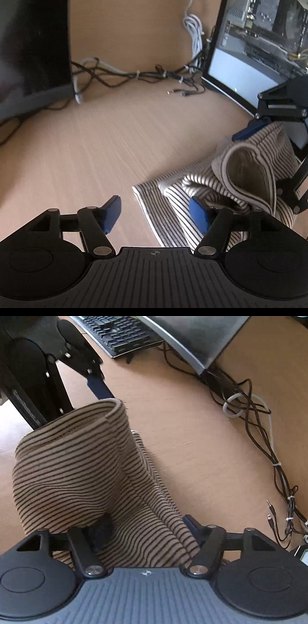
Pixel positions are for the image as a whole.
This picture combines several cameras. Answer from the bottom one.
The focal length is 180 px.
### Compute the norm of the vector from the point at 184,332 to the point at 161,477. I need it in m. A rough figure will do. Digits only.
0.23

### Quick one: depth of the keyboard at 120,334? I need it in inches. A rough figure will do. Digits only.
13

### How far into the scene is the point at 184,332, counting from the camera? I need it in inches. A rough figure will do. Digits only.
9

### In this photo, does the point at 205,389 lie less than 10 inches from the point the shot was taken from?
No

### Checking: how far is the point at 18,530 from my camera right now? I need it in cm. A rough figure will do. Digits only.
16

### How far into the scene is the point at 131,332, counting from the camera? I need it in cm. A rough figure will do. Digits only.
32

